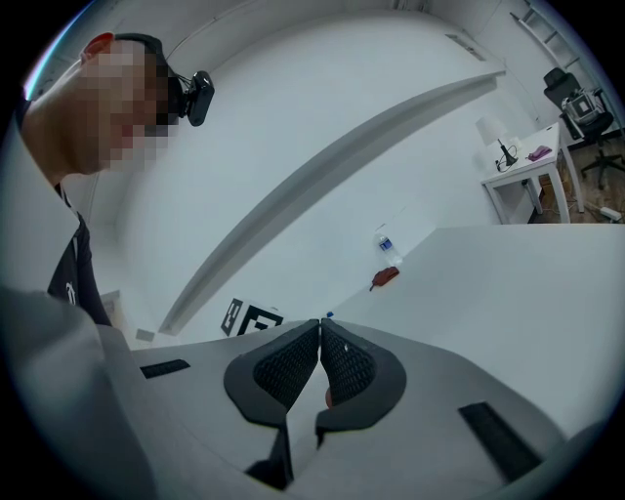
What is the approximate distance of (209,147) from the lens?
630mm

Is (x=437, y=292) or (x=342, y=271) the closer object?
(x=437, y=292)

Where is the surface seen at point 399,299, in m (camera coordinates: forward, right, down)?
(0.488, 0.312, 0.189)

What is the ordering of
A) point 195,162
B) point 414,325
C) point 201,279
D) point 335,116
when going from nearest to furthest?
point 414,325 < point 335,116 < point 195,162 < point 201,279

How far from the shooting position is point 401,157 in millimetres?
691

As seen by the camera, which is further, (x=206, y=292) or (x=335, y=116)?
(x=206, y=292)

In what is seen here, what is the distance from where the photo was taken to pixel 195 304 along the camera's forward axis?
906 millimetres

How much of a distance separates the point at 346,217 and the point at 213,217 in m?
0.69

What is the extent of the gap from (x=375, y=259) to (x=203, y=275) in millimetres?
1076

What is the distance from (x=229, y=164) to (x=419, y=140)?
3.588ft

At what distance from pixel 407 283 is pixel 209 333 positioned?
1.38 m

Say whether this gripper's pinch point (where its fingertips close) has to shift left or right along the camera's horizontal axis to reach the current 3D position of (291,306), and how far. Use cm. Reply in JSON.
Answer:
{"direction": "left", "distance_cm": 13.6}

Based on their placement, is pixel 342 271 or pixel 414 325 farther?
pixel 342 271

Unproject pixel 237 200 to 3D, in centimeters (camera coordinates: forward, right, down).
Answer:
(64.0, -37.3, -22.9)

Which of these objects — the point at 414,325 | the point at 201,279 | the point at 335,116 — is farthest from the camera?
the point at 201,279

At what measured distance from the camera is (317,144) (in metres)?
0.59

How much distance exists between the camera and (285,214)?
0.78m

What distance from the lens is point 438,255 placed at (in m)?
0.51

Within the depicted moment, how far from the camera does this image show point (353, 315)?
2.003ft

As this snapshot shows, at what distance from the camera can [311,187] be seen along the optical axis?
0.76 meters

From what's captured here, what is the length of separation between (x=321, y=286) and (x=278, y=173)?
0.62 metres

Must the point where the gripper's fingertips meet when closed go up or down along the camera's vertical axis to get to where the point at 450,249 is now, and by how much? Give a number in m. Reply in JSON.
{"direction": "up", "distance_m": 0.049}

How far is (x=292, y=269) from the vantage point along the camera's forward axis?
2.642 ft

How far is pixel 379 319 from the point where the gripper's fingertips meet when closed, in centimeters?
47.9

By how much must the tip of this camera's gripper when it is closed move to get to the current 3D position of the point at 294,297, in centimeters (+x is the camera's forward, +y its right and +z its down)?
(71.6, -11.6, 23.0)

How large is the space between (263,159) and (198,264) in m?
0.65

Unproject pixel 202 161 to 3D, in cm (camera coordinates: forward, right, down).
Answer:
(64.0, -63.9, -49.1)
